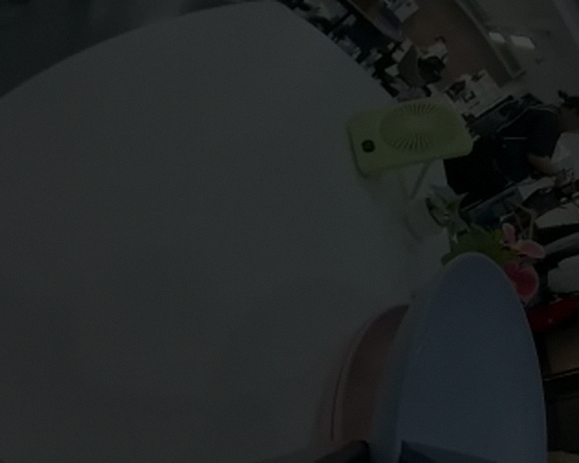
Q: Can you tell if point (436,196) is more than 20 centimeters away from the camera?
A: yes
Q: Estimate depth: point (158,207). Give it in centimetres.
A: approx. 21.6 centimeters
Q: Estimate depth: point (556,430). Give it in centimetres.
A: approx. 143.1 centimeters
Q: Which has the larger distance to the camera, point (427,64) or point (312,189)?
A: point (427,64)
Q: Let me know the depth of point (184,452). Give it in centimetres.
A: approx. 14.8 centimeters
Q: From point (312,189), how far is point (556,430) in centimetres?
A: approx. 343.0 centimeters
